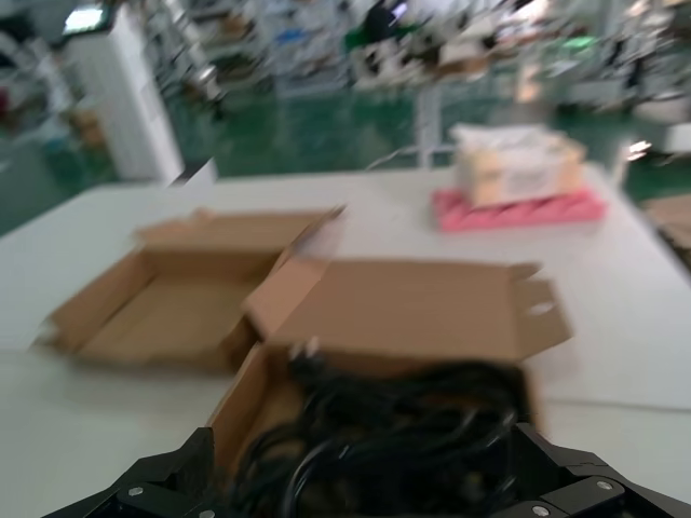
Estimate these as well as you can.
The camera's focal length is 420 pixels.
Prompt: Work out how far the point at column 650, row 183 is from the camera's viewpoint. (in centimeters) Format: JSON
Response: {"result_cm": 202}

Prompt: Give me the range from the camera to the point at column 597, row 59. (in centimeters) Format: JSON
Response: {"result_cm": 272}

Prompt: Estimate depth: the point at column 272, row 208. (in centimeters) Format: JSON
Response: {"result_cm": 81}

